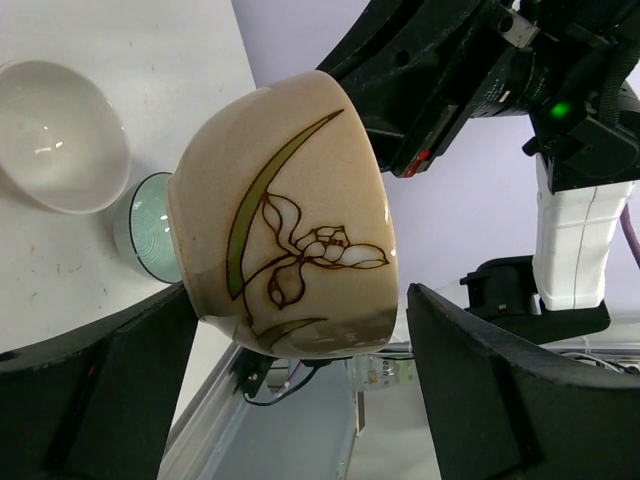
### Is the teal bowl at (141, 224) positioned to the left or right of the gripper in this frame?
left

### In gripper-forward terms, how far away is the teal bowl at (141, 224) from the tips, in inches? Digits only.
7.2

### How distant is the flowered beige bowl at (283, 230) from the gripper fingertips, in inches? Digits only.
1.7

